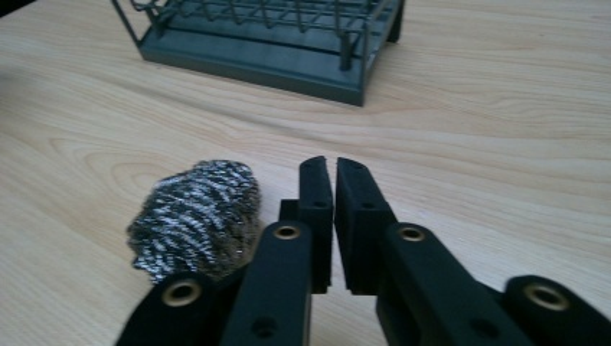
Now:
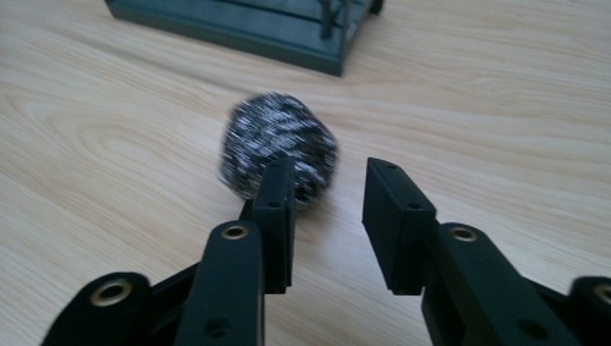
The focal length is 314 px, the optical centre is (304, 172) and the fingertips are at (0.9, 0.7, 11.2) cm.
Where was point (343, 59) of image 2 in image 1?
[364, 89]
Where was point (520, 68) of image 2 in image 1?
[547, 88]
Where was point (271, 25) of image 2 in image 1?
[292, 59]
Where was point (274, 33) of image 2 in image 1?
[295, 68]
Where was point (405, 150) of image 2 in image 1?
[431, 178]
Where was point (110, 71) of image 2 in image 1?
[141, 110]
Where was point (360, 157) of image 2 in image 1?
[386, 187]
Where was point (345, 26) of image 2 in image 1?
[364, 57]
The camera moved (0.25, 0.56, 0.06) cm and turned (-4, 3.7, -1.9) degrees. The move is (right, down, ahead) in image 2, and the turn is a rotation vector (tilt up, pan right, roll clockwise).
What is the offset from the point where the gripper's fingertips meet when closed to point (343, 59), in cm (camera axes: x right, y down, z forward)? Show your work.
Match in image 1: (364, 89)
Lens distortion: small
Without the rotation = (364, 89) rotated by (4, -3.7, 1.9) degrees = (347, 68)
Parallax in y = 68 - 59 = 9 px, too small to triangulate
Depth by eye: about 21.4 cm
Right of the camera = (x - centre x) * depth / focal length = (343 - 304) * 21.4 / 314 = 2.7 cm
Down from the camera = (y - centre y) * depth / focal length = (59 - 172) * 21.4 / 314 = -7.7 cm
Offset = (right, down, depth) - fingertips = (2.7, -7.7, 21.4) - (0.9, 0.7, 11.2) = (1.8, -8.4, 10.2) cm
Between the fingers? no
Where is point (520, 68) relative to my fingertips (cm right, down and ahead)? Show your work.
Match in image 1: (547, 88)
Lens distortion: small
Without the rotation = (547, 88) rotated by (4, -3.7, 1.9) degrees = (523, 76)
Parallax in y = 76 - 68 = 8 px, too small to triangulate
Depth by eye: about 21.9 cm
Right of the camera = (x - centre x) * depth / focal length = (520 - 304) * 21.9 / 314 = 15.1 cm
Down from the camera = (y - centre y) * depth / focal length = (68 - 172) * 21.9 / 314 = -7.3 cm
Offset = (right, down, depth) - fingertips = (15.1, -7.3, 21.9) - (0.9, 0.7, 11.2) = (14.2, -8.0, 10.7) cm
Between the fingers? no
